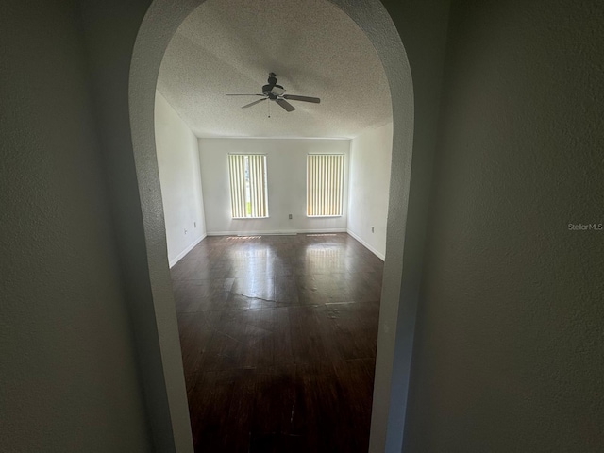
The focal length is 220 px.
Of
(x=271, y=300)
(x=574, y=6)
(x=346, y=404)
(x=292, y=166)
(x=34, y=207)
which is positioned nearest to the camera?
(x=574, y=6)

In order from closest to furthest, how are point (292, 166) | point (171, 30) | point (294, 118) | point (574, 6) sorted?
point (574, 6) < point (171, 30) < point (294, 118) < point (292, 166)

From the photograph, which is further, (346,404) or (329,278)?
(329,278)

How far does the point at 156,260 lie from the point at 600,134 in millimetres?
1149

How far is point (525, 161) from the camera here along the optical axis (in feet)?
1.60

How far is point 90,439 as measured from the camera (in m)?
0.61

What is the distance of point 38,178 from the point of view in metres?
0.49

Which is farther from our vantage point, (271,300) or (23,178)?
(271,300)

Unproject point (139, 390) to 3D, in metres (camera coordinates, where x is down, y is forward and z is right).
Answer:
(0.62, 0.84, -0.61)

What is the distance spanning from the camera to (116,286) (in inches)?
28.6

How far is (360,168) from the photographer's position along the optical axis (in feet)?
16.9

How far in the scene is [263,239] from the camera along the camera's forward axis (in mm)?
5680

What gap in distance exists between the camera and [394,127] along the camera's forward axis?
0.87 metres

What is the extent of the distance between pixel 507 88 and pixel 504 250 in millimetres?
385

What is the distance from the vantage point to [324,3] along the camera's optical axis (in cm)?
163

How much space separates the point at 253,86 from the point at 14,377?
340 centimetres

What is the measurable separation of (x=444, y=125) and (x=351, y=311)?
2.27 metres

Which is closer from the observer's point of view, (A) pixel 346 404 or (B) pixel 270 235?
(A) pixel 346 404

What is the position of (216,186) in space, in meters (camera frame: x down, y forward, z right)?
(-1.03, 5.71, -2.20)

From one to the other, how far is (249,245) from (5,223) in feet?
15.7

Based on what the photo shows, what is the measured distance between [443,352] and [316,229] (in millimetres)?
5485

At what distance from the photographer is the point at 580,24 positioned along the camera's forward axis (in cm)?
39

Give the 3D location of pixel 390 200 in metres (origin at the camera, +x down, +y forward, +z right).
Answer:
(-0.11, 0.93, 0.37)
